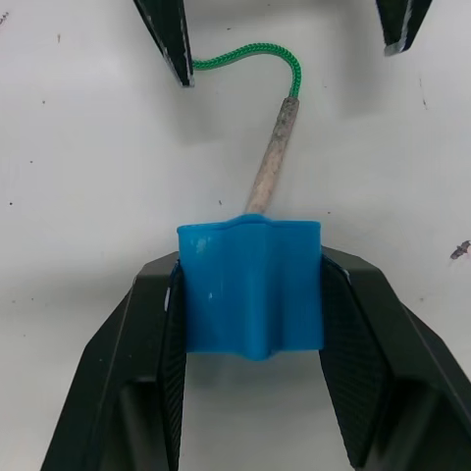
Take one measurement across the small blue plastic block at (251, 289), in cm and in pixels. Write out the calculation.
True span ≈ 3.0 cm
Edge pixels: (247, 214), (256, 359)
Span in pixels = √((256 - 247)² + (359 - 214)²) = 145 px
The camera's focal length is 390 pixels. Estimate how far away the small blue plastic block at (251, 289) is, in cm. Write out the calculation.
Distance = focal length · true span / span in pixels = 390 · 3.0 / 145 = 8.1 cm
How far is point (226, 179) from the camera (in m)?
0.106
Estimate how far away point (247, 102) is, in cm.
10.9
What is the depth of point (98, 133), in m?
0.109
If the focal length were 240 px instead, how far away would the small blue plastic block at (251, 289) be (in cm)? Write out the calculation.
Distance = focal length · true span / span in pixels = 240 · 3.0 / 145 = 5.0 cm
